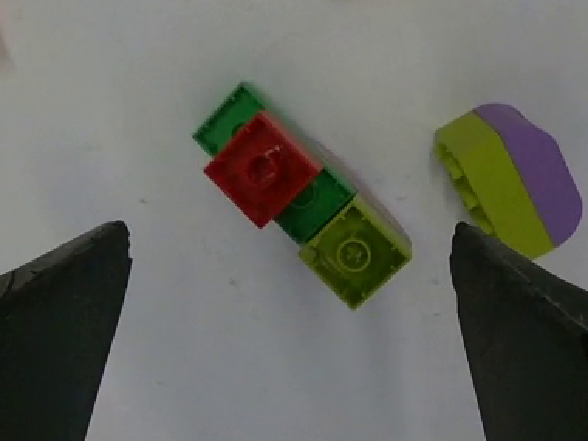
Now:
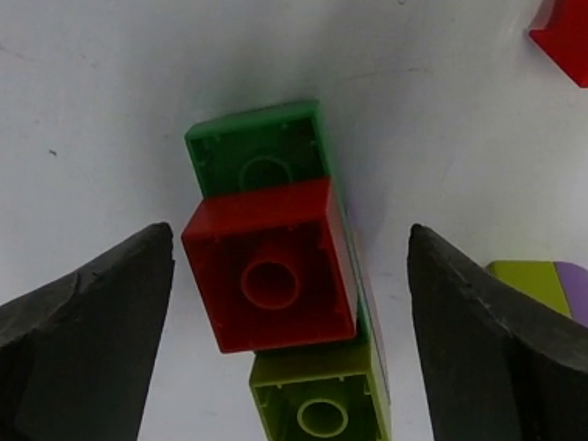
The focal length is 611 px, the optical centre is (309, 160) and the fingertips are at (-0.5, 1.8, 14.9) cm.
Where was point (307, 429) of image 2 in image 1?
[347, 267]
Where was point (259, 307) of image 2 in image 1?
[261, 188]
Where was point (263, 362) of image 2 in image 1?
[294, 230]
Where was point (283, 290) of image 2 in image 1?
[267, 169]
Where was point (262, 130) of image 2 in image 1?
[226, 108]
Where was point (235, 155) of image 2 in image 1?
[222, 130]
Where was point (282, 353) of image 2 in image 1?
[292, 212]
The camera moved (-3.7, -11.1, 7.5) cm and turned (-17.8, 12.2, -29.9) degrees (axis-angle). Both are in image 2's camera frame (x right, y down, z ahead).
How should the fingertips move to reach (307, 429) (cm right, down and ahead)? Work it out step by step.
In image 1: (347, 267)
Lens distortion: small
Corrected for the turn = (347, 267) rotated by (17.8, -12.2, 29.9) degrees = (211, 54)
Disparity in y = 54 - 429 = -375 px
Pixels from centre = 54 - 160 = -106 px
Depth = (focal length · move down - pixels from centre · move ahead) / disparity = (611 · (-11.1) - (-106) · 7.5) / (-375) = (-6782.1 - (-795)) / (-375) = -5987.1 / (-375) = 16.0 cm
Right of the camera = (x - centre x) · depth / focal length = (307 - 309) · 16.0 / 611 = -0.1 cm
Down from the camera = (y - centre y) · depth / focal length = (429 - 160) · 16.0 / 611 = 7.0 cm
From the fingertips = (right, down, depth) - fingertips = (-0.1, 7.0, 16.0) - (-0.5, 1.8, 14.9) = (0.4, 5.2, 1.1) cm
Between the fingers? no
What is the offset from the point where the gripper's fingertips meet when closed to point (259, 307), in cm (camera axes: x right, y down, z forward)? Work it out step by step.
In image 1: (261, 188)
Lens distortion: small
Corrected for the turn = (261, 188) rotated by (17.8, -12.2, 29.9) degrees = (169, -67)
Disparity in y = -67 - 307 = -374 px
Pixels from centre = -67 - 160 = -227 px
Depth = (focal length · move down - pixels from centre · move ahead) / disparity = (611 · (-11.1) - (-227) · 7.5) / (-374) = (-6782.1 - (-1702.5)) / (-374) = -5079.6 / (-374) = 13.6 cm
Right of the camera = (x - centre x) · depth / focal length = (259 - 309) · 13.6 / 611 = -1.1 cm
Down from the camera = (y - centre y) · depth / focal length = (307 - 160) · 13.6 / 611 = 3.3 cm
From the fingertips = (right, down, depth) - fingertips = (-1.1, 3.3, 13.6) - (-0.5, 1.8, 14.9) = (-0.6, 1.5, -1.3) cm
Between the fingers? yes
